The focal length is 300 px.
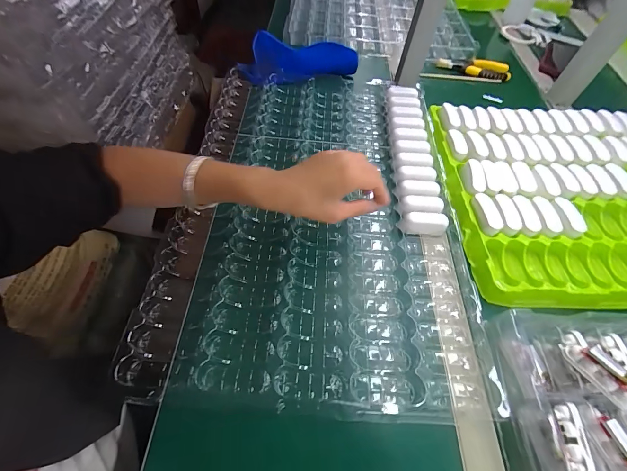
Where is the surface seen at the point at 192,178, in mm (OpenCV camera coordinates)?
(-132, -62, 327)

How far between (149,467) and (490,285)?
0.492m

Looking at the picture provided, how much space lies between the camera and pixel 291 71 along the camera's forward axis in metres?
0.631

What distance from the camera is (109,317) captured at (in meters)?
0.913

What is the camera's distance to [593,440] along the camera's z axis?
278mm

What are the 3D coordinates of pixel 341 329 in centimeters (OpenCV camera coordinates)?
(3.3, 11.0, 35.1)

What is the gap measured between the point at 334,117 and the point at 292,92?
0.108 m

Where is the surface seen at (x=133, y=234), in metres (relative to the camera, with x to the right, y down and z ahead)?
(-0.596, -0.004, 0.993)

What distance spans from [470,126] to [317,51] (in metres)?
0.368

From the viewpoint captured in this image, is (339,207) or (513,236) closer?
(339,207)

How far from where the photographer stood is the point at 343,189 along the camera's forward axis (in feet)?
1.005

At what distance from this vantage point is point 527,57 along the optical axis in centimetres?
78.0

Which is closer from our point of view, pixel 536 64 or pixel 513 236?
pixel 513 236

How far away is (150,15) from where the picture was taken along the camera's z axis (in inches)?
31.56

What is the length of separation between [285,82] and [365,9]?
418 mm

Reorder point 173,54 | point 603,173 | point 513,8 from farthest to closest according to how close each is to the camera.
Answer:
point 173,54 > point 513,8 > point 603,173

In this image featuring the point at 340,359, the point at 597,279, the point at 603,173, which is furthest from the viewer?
the point at 603,173

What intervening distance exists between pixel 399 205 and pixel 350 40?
1.664ft

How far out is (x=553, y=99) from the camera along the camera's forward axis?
63.8 centimetres

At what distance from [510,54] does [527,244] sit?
0.676 m

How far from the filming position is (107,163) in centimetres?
31.0

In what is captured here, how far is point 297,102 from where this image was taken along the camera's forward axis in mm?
581
